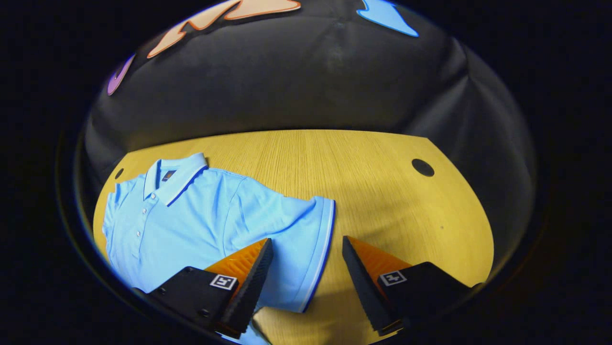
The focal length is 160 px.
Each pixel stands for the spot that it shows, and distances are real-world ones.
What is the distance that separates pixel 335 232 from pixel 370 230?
39 mm

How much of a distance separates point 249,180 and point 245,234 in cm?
8.6

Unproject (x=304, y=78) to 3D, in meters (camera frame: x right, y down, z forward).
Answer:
(-0.004, -0.206, 0.229)

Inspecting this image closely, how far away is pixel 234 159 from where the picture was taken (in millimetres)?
231

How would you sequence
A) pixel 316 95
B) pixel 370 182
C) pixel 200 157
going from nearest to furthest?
pixel 370 182, pixel 200 157, pixel 316 95

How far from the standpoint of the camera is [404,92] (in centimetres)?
25.1

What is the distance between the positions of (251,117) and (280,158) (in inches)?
5.63

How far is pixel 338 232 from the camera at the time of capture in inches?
5.81

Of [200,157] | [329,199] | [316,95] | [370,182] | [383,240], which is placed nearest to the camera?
[383,240]

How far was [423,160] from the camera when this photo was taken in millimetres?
244

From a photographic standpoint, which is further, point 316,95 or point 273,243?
point 316,95

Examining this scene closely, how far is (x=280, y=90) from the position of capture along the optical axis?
0.246 metres

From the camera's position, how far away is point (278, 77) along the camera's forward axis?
0.728 feet

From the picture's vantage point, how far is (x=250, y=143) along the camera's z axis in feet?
0.869

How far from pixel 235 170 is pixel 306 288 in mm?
196

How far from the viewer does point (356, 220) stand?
0.158 meters

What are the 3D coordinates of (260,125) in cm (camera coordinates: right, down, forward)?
(-9.9, -12.4, 30.3)

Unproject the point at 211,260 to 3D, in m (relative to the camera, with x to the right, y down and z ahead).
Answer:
(-0.100, 0.101, 0.114)

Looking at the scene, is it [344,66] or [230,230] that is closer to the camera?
[230,230]

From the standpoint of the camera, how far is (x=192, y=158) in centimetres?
22.1

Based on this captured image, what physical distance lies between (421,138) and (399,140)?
104 mm

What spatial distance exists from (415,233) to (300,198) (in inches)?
6.07
